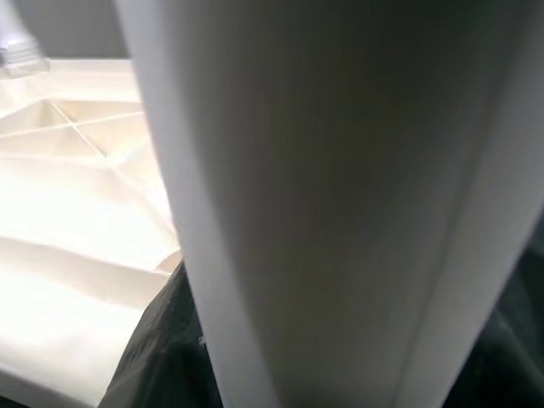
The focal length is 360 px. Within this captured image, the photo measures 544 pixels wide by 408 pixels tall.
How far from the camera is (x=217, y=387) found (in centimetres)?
6.4

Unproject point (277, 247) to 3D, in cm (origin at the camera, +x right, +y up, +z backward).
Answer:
(0.1, -0.7, -5.6)

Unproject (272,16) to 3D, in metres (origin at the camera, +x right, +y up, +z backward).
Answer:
(0.000, 0.024, -0.045)

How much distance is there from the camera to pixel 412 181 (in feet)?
0.166

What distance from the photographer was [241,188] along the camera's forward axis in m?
0.055

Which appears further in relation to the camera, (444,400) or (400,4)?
(444,400)

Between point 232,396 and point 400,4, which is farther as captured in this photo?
point 232,396

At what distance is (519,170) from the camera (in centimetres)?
5.6

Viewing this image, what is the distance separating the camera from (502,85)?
4.8 centimetres

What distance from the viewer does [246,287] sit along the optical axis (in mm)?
61

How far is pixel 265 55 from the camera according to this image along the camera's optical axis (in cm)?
4.7

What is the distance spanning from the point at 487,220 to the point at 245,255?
1.56 inches

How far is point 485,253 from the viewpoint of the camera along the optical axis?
0.060m

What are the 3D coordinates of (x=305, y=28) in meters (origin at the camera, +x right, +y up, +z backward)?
(0.004, 0.022, -0.044)

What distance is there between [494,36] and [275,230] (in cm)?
3.9

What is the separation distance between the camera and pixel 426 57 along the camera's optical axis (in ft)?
0.144

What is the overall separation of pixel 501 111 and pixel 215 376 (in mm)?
63
